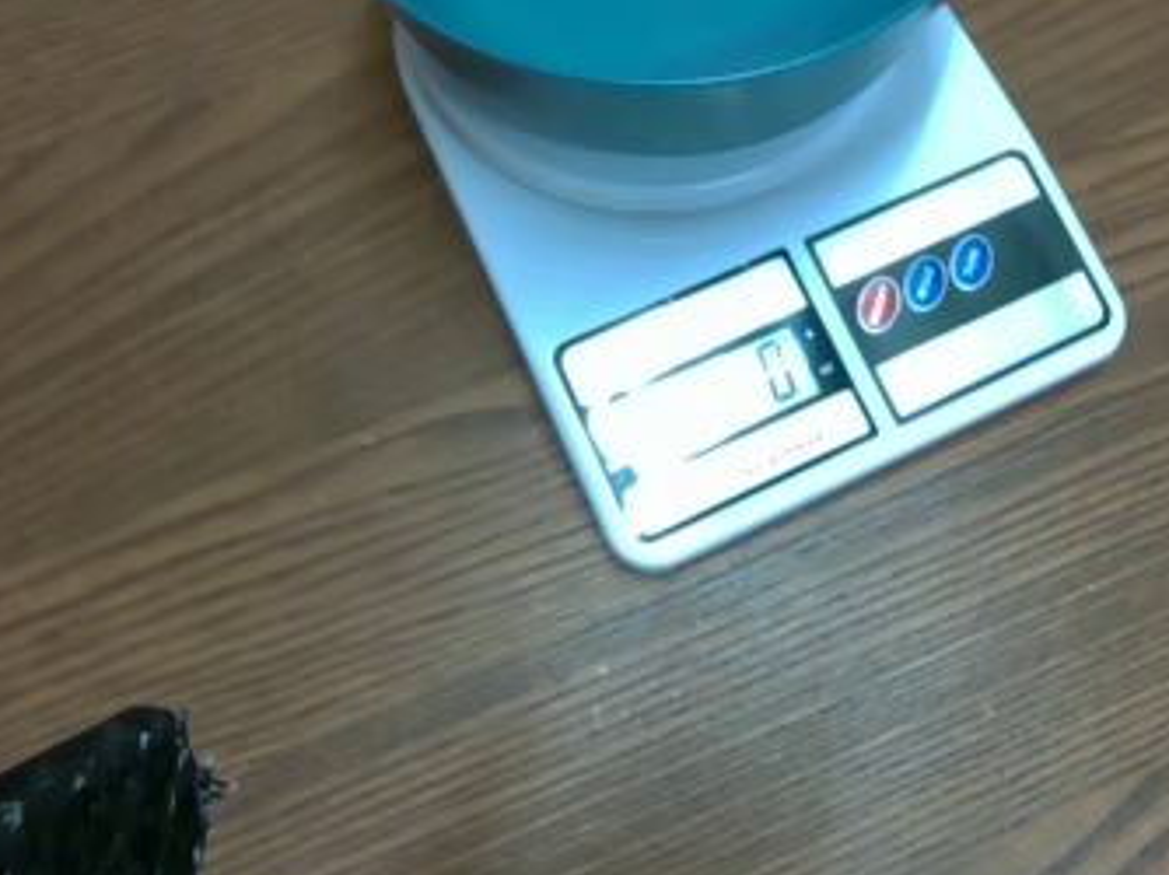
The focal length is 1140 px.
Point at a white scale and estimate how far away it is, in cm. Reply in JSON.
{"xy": [796, 299], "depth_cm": 30.0}
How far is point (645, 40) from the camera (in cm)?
30.3
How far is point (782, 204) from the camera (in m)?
0.306
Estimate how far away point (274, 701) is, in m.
0.281
